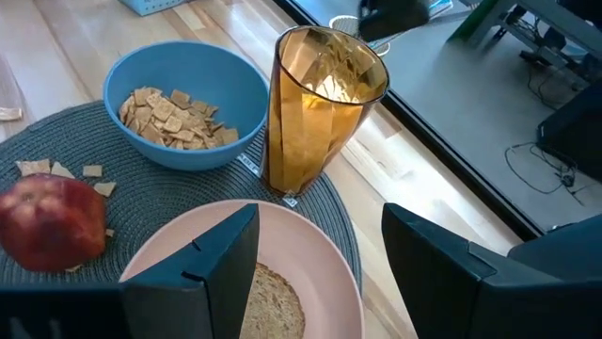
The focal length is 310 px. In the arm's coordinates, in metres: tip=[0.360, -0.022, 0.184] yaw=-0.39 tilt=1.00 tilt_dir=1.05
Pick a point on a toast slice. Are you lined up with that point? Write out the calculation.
Toast slice: at (273, 303)
Where the gripper would land if it went straight down: (267, 317)
Offset right in the image: about 0.004 m
Offset up in the image: about 0.011 m
Image right, in the arm's axes = (cos(yaw), sin(yaw)) = (cos(-0.39), sin(-0.39)) = (0.925, -0.380)
Image up, in the arm's axes = (-sin(yaw), cos(yaw)) = (0.380, 0.925)
Move = offset right * image right + offset up * image up = 0.004 * (0.925, -0.380) + 0.011 * (0.380, 0.925) = (0.008, 0.009) m
Goal = tip + move = (0.360, -0.022) + (0.008, 0.009) = (0.368, -0.013) m
Distance to move = sqrt(0.008^2 + 0.009^2) = 0.012 m
Lined up (within 0.02 m)? 0.012 < 0.02, so yes
